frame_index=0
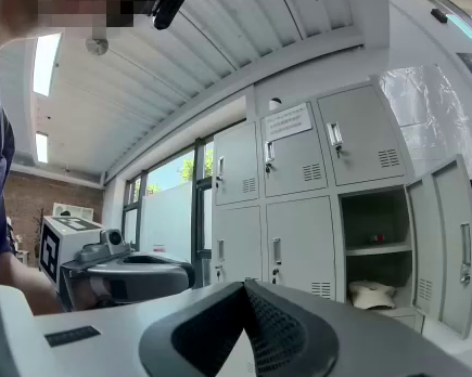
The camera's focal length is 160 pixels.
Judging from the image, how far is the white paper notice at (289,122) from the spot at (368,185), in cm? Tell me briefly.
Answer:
Roughly 43.2 centimeters in a straight line.
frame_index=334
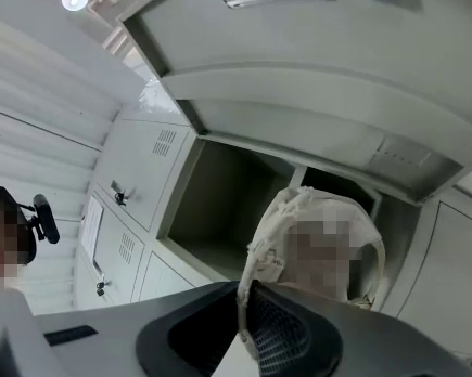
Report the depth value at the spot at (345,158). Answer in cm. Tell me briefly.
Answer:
19.9 centimeters.
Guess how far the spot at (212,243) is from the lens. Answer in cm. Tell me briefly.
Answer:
The spot at (212,243) sits about 52.9 centimeters away.
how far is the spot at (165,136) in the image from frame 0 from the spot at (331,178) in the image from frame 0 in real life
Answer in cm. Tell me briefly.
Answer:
approx 229.8 centimeters
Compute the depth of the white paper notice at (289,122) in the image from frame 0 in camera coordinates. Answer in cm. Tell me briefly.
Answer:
Approximately 70.1 centimeters.
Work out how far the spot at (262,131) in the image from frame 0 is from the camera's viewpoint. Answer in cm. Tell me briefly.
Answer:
The depth is 77.8 centimeters.
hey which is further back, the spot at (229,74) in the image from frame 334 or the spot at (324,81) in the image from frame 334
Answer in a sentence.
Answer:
The spot at (229,74) in the image from frame 334 is farther.
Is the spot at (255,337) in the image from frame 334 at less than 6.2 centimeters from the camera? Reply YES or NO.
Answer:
NO
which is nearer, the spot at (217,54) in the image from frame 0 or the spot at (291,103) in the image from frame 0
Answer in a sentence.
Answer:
Pretty sure it's the spot at (291,103) in the image from frame 0.
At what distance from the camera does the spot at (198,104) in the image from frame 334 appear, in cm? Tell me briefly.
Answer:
Roughly 25.8 centimeters from the viewpoint.
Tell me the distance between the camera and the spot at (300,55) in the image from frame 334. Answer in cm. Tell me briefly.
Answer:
12.1 centimeters, roughly.
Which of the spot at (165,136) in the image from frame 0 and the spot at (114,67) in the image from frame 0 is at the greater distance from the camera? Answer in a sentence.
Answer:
The more distant is the spot at (165,136) in the image from frame 0.
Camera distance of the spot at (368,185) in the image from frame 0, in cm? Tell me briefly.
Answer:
46.5 centimeters or so.
